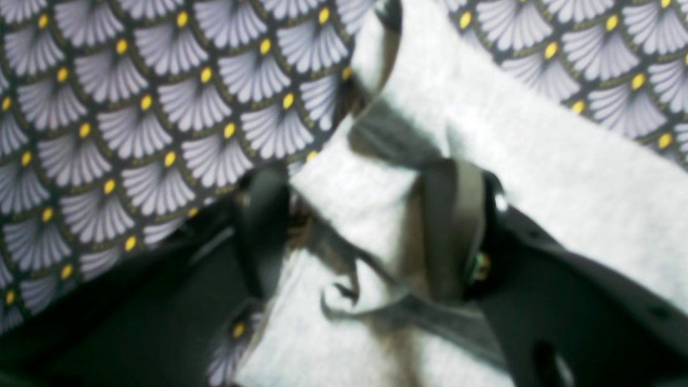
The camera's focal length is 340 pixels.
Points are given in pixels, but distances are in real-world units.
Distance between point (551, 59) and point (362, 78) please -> Approximately 8.2 cm
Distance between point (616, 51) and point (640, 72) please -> Approximately 1.4 cm
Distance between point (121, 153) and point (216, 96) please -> Approximately 4.7 cm
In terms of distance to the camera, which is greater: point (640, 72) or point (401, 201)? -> Point (640, 72)
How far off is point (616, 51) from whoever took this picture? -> Approximately 14.0 cm
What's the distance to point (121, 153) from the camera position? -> Approximately 14.9 cm
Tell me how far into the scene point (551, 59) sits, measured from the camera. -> Approximately 14.1 cm
